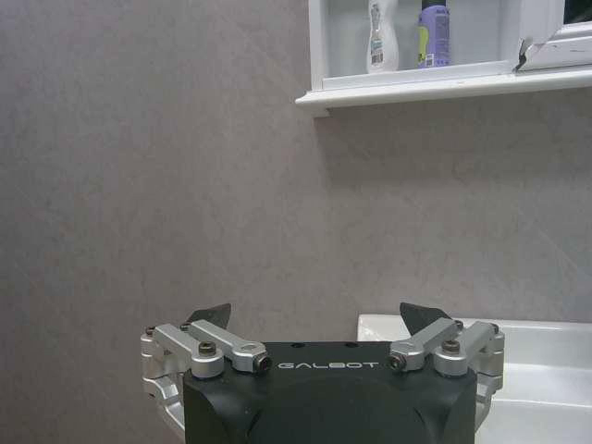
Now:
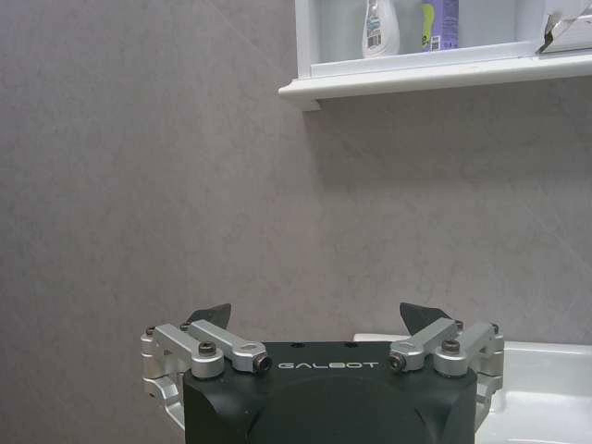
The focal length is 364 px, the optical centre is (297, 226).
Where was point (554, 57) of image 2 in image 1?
[528, 75]
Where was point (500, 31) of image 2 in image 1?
[486, 50]
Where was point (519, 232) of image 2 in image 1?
[503, 224]
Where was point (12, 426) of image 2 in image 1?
[44, 404]
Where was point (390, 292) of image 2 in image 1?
[391, 277]
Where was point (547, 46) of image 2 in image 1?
[521, 65]
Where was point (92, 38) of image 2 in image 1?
[125, 51]
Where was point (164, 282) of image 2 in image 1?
[187, 270]
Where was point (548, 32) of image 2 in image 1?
[522, 54]
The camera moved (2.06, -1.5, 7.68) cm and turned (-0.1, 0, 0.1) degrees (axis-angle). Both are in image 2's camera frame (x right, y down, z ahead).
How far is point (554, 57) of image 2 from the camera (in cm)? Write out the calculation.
Same point in image 1: (528, 75)
Lens distortion: small
Corrected for the turn = (528, 75) rotated by (0.1, 0, -0.1) degrees = (528, 74)
Parallax in x = 528 − 554 = -26 px
Pixels from centre = 528 − 297 = 231 px
Depth = (focal length × move right − pixels from centre × move ahead) / parallax = (364 × 2.06 − 231 × 7.68) / (-26) = (749.84 − 1774.08) / (-26) = -1024.24 / (-26) = 39.4 cm
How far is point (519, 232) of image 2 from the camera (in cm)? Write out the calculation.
Same point in image 1: (503, 224)
Lens distortion: small
Corrected for the turn = (503, 224) rotated by (0.1, 0, -0.1) degrees = (503, 223)
Parallax in x = 503 − 519 = -16 px
Pixels from centre = 503 − 297 = 206 px
Depth = (focal length × move right − pixels from centre × move ahead) / parallax = (364 × 2.06 − 206 × 7.68) / (-16) = (749.84 − 1582.08) / (-16) = -832.24 / (-16) = 52.0 cm
